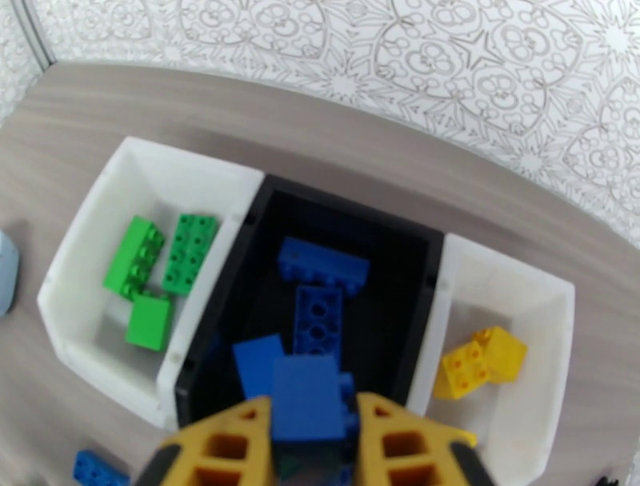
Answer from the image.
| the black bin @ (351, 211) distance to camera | 20.1 centimetres |
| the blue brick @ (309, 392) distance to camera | 8.3 centimetres |
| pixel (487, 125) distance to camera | 32.0 centimetres |
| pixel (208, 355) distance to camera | 16.9 centimetres |
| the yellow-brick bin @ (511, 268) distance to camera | 19.5 centimetres |
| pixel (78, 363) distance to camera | 18.4 centimetres |
